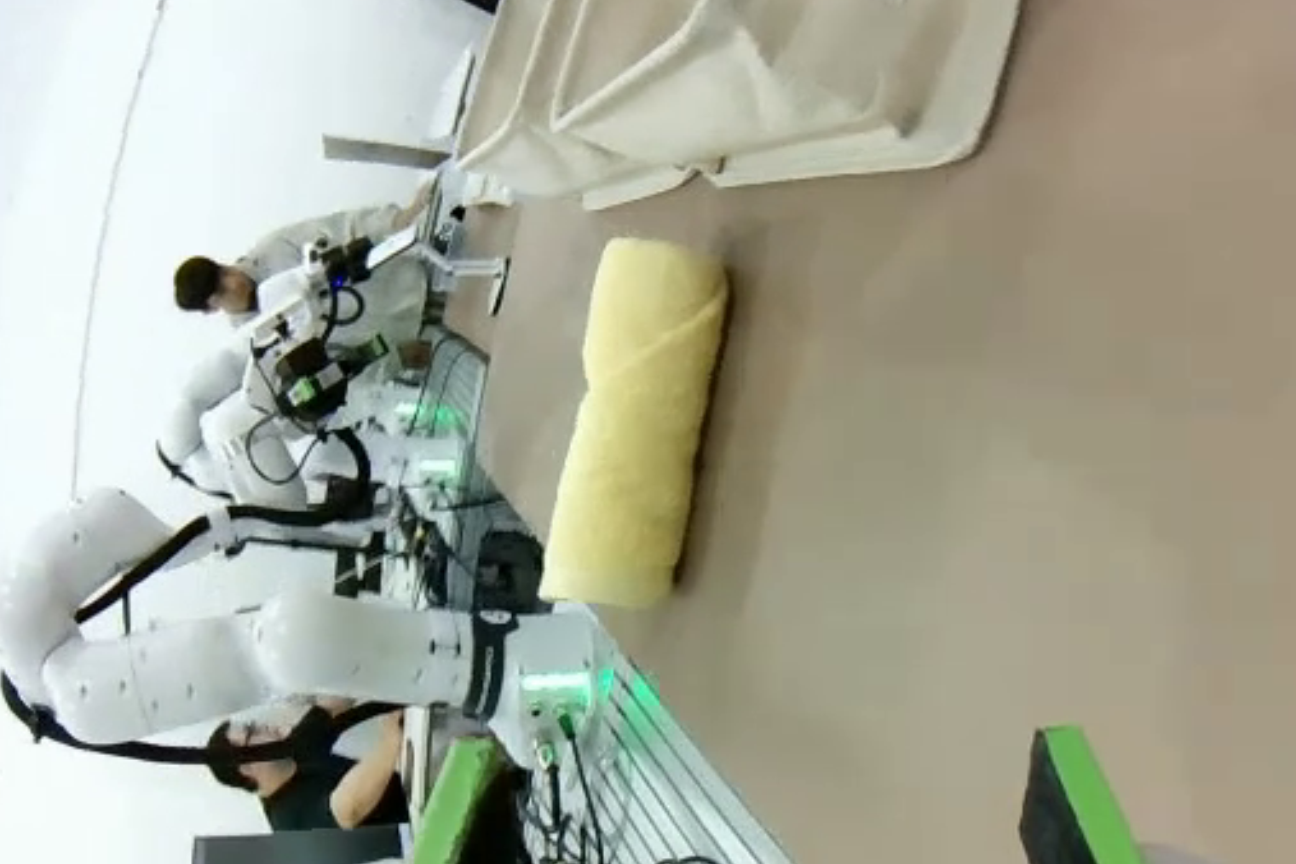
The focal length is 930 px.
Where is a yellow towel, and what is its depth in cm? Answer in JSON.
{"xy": [660, 295], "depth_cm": 50.4}
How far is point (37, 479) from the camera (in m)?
4.090
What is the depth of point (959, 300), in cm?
36.2
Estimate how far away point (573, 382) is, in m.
0.792
